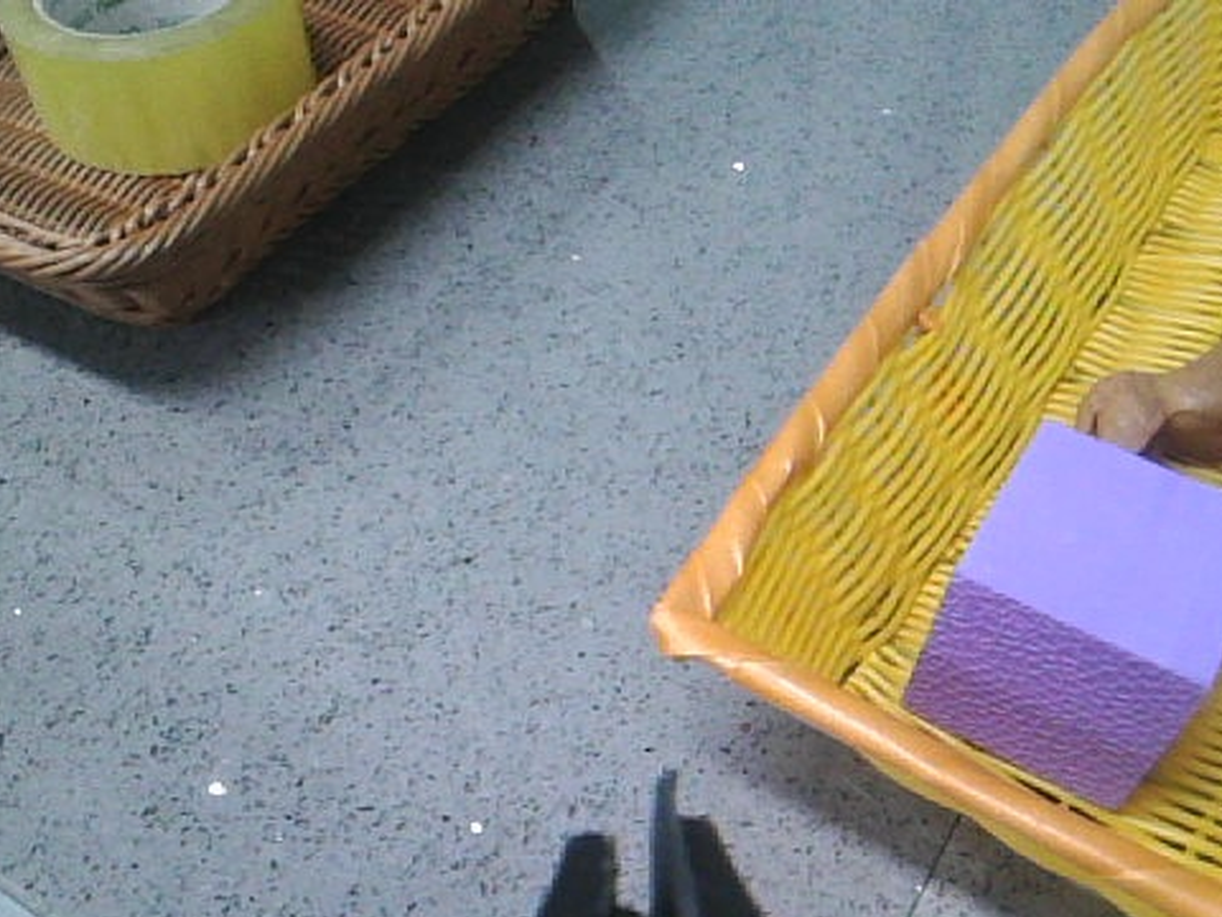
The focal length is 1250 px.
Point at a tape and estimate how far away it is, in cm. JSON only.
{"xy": [146, 87], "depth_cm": 46.0}
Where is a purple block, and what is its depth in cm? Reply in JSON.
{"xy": [1106, 574], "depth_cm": 29.0}
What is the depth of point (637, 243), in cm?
48.4
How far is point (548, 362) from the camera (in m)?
0.445
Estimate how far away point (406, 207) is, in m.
0.499
